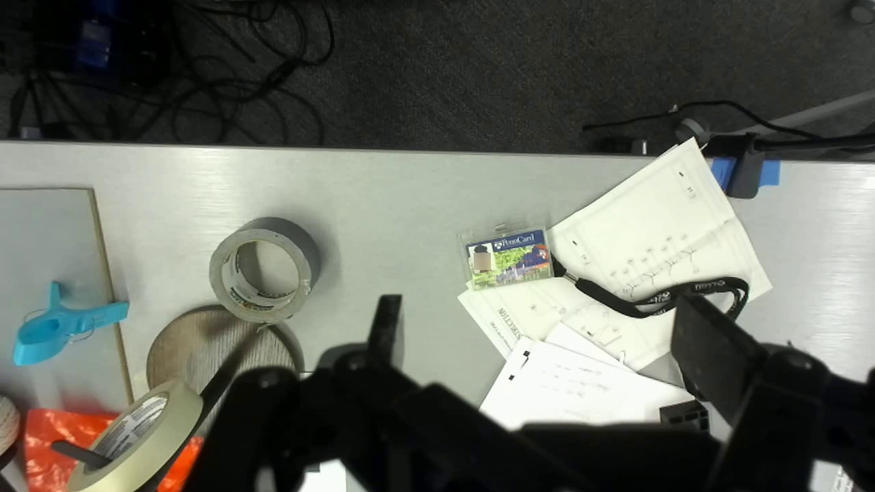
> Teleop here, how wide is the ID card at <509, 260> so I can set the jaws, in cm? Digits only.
5.5
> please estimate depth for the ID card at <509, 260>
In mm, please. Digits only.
549
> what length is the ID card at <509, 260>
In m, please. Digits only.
0.088
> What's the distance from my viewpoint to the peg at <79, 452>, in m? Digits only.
0.380
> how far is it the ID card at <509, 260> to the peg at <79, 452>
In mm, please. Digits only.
413
